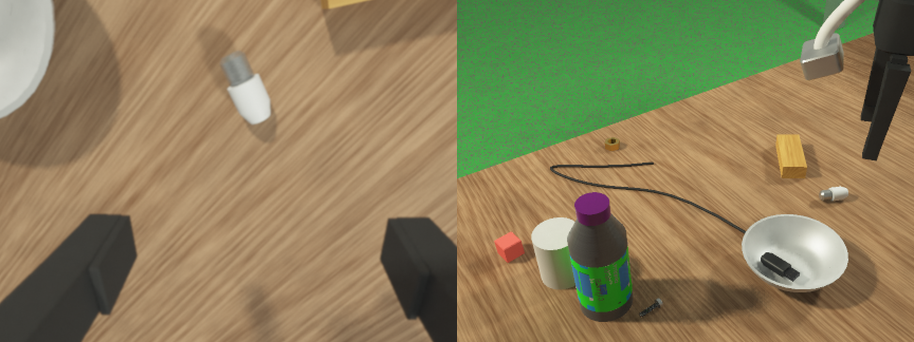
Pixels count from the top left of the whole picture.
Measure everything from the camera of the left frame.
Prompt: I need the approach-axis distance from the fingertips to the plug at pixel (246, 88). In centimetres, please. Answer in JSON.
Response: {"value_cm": 7.6}

